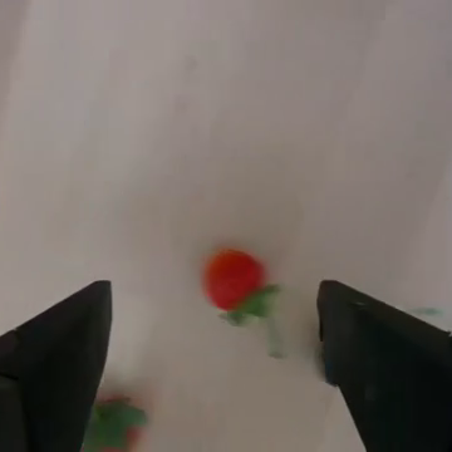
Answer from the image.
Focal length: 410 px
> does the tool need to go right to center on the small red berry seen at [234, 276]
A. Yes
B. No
A.
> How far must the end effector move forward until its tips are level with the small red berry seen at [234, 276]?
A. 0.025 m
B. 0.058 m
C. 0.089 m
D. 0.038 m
B.
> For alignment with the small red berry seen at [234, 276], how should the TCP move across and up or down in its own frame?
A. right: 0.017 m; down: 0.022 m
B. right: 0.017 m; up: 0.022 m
A.
